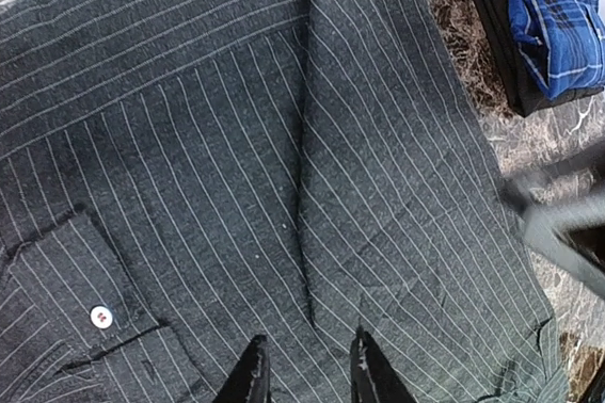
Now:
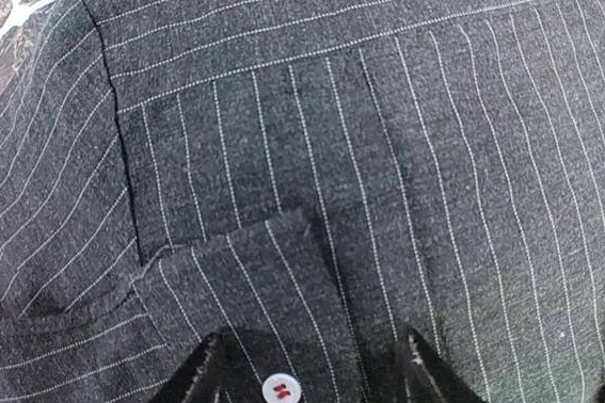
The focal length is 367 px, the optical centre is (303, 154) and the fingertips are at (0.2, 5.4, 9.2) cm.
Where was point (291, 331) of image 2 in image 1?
[96, 279]
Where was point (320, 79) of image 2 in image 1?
[83, 135]
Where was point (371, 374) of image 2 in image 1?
[146, 296]
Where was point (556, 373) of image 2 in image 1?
[261, 280]
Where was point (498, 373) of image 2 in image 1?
[218, 283]
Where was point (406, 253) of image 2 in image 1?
[145, 223]
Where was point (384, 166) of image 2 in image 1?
[123, 178]
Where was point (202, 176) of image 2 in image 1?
[31, 202]
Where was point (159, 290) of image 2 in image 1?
[24, 270]
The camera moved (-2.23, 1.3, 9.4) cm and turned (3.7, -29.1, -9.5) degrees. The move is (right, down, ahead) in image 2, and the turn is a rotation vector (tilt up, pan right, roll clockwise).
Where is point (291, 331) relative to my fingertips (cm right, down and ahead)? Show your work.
Match in image 1: (96, 279)
Lens distortion: noticeable, but triangulation still works here
With the camera's turn undone = (96, 279) rotated by (-3.7, 29.1, 9.5) degrees = (282, 269)
Shift in y = 269 - 331 = -62 px
Pixels from centre = 269 - 154 = 115 px
Depth = (focal length * move down - pixels from centre * move ahead) / shift = (367 * 1.3 - 115 * 9.4) / (-62) = (477.1 - 1081) / (-62) = -603.9 / (-62) = 9.7 cm
Right of the camera ~ -0.4 cm
Down from the camera ~ 5.1 cm
From the fingertips = (right, down, depth) - fingertips = (-0.4, 5.1, 9.7) - (0.2, 5.4, 9.2) = (-0.6, -0.3, 0.5) cm
Between the fingers? maybe
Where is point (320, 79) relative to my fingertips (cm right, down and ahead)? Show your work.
Match in image 1: (83, 135)
Lens distortion: too large to triangulate
Depth by eye ~ 10.9 cm
Right of the camera = (x - centre x) * depth / focal length = (320 - 303) * 10.9 / 367 = 0.5 cm
Down from the camera = (y - centre y) * depth / focal length = (79 - 154) * 10.9 / 367 = -2.2 cm
From the fingertips = (right, down, depth) - fingertips = (0.5, -2.2, 10.9) - (0.2, 5.4, 9.2) = (0.3, -7.6, 1.7) cm
Between the fingers? no
